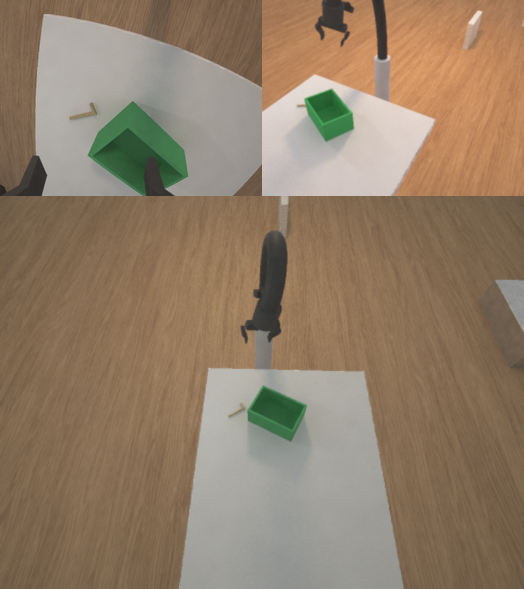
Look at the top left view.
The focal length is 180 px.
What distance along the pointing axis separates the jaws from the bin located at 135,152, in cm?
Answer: around 22.3 centimeters
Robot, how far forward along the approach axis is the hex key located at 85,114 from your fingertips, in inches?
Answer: around 10.0 inches
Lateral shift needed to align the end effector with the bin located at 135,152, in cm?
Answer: 7.6 centimeters right
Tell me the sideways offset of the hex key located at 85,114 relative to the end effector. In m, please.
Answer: 0.043 meters left
